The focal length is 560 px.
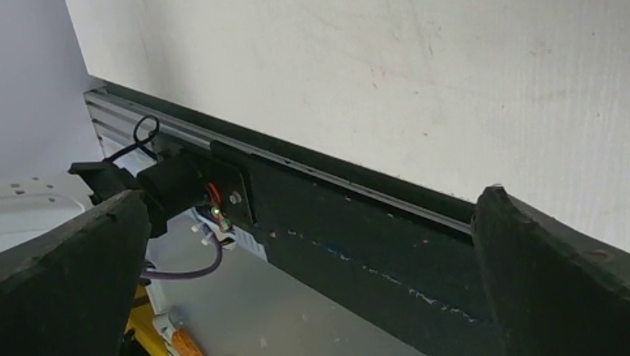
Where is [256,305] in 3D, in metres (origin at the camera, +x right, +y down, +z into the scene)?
(-0.072, 0.155, 0.702)

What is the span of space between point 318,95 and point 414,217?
0.387 ft

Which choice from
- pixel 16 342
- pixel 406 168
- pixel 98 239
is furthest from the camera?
pixel 406 168

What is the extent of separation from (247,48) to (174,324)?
0.651 m

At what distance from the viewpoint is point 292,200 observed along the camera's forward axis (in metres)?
0.533

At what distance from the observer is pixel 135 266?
14.1 centimetres

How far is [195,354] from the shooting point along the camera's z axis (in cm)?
94.2

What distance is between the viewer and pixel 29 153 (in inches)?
31.79

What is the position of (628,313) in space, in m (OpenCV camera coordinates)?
(0.043, 0.019, 0.079)

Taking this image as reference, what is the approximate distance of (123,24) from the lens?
642mm

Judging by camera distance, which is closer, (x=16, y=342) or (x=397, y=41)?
(x=16, y=342)

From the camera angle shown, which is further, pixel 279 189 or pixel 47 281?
pixel 279 189

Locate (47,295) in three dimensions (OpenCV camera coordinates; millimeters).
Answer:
(-45, 20, 96)

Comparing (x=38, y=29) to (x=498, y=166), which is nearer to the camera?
(x=498, y=166)

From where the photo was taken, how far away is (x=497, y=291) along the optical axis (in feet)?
0.442

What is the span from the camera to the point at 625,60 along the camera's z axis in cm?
26.0

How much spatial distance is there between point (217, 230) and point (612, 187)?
47.4cm

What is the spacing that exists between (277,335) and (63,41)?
508 millimetres

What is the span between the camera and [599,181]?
11.70 inches

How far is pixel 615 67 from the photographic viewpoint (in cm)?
26.4

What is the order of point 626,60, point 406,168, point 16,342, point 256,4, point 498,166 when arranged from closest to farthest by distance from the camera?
point 16,342 < point 626,60 < point 498,166 < point 406,168 < point 256,4

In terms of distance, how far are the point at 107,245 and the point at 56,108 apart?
2.553 feet

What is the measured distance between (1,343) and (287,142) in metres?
0.430
